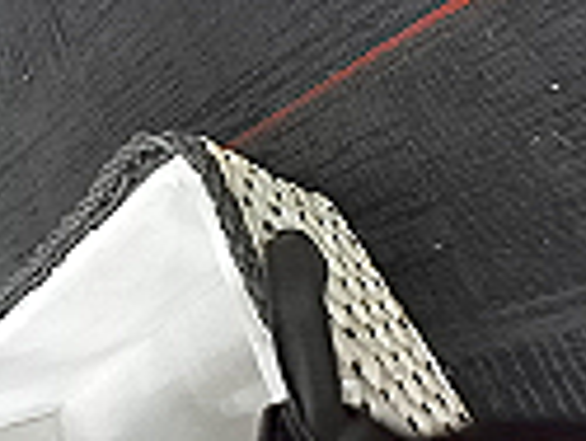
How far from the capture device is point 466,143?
1.069ft

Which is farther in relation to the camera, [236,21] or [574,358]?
[236,21]

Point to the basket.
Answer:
(353, 311)

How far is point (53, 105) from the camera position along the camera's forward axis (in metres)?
0.492

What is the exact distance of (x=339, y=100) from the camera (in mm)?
360

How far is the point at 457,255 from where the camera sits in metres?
0.329

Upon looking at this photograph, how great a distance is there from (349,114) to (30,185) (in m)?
0.430

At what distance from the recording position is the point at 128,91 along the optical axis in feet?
1.461

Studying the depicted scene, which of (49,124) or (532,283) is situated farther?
(49,124)

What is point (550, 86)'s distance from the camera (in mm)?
306

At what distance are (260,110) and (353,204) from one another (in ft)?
0.412

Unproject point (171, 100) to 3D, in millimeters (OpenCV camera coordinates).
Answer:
(-130, -127, 424)

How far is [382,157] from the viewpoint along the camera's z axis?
34.8 cm

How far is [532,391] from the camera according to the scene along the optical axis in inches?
12.31

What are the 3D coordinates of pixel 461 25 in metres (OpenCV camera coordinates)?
(0.125, -0.146, 0.326)

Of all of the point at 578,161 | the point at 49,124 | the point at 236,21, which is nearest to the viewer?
the point at 578,161

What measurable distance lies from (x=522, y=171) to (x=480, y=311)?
0.106 meters

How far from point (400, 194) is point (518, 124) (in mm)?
92
